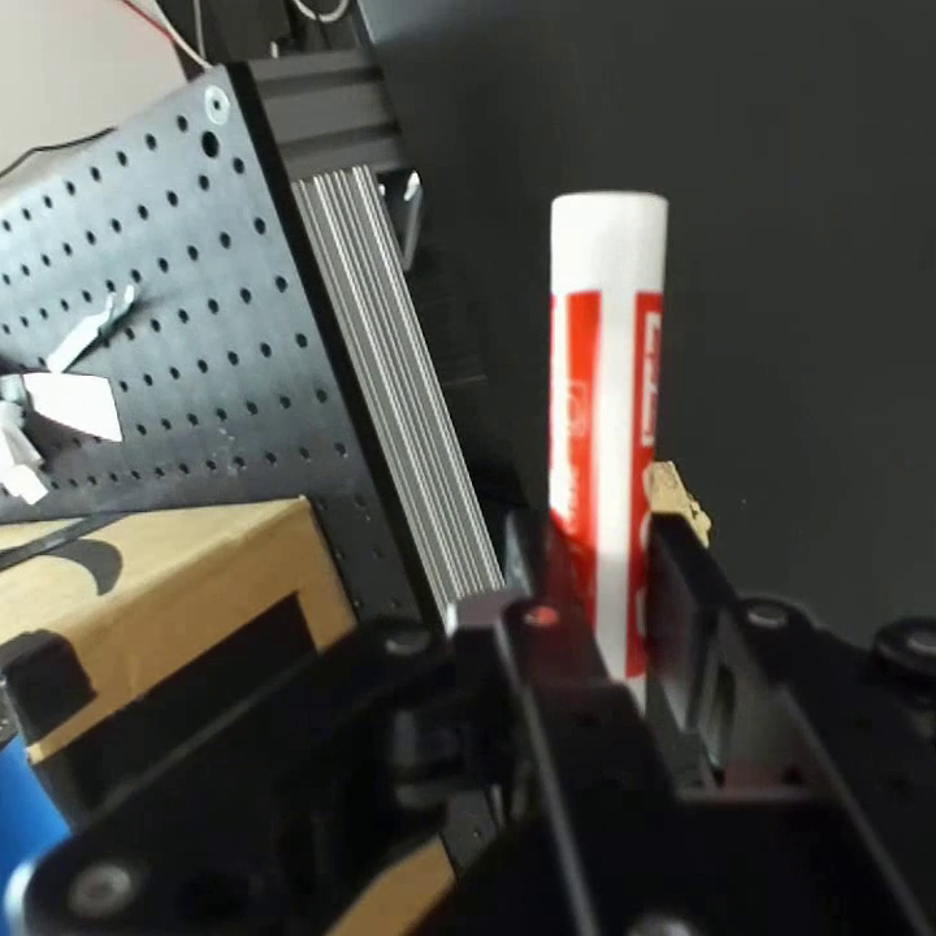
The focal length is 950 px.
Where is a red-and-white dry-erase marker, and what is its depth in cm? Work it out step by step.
Pixel: (607, 222)
Opposite edges: (550, 442), (654, 447)
Apparent span = √((654 - 550)² + (447 - 442)²) = 104 px
Real span ≈ 1.6 cm
Depth = focal length · real span / apparent span = 950 · 1.6 / 104 = 14.6 cm
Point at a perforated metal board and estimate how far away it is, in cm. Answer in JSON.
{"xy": [163, 216], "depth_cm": 41.9}
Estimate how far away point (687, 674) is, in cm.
13.7
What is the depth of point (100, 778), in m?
0.347
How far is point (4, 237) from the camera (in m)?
0.502
